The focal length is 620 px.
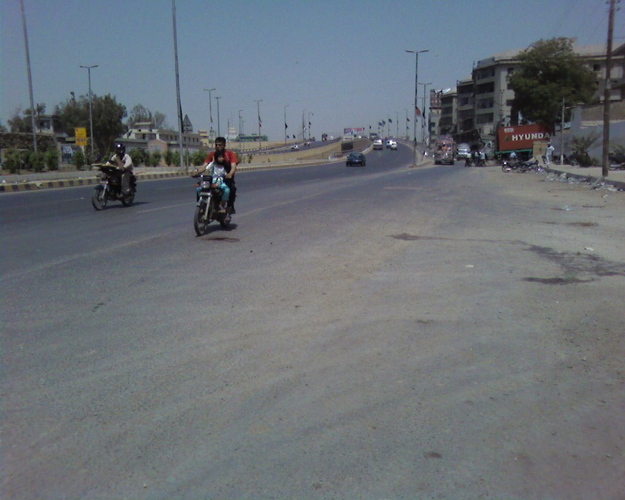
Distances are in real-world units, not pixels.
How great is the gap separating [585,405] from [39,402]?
378cm

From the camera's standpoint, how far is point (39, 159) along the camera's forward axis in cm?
3966

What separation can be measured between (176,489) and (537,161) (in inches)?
1705

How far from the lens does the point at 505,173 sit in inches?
1608

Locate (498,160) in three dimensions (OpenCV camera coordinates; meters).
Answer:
(17.52, -8.40, 58.28)

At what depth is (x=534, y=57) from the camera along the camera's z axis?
7075cm

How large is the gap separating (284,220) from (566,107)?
58736 mm

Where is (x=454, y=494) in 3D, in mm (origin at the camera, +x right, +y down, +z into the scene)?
(748, 1286, 3256)

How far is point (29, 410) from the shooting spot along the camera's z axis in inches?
163

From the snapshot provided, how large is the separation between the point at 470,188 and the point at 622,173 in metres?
10.1

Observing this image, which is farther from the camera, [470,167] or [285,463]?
[470,167]

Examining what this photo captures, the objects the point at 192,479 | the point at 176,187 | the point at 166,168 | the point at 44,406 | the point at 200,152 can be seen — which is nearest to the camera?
the point at 192,479

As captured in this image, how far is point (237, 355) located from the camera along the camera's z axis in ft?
17.1

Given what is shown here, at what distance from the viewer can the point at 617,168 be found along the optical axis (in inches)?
1382

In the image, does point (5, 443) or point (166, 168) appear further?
point (166, 168)

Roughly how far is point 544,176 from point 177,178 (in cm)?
2263

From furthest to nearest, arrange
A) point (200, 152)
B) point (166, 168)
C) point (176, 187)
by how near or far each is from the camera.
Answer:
1. point (200, 152)
2. point (166, 168)
3. point (176, 187)

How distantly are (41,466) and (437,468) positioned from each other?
87.7 inches

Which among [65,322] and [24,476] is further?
[65,322]

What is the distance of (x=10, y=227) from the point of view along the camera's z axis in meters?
13.7

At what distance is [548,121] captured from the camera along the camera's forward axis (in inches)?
2771

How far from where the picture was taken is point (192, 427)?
391 cm

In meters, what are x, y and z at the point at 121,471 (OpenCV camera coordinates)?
(-1.06, 1.23, 3.42)
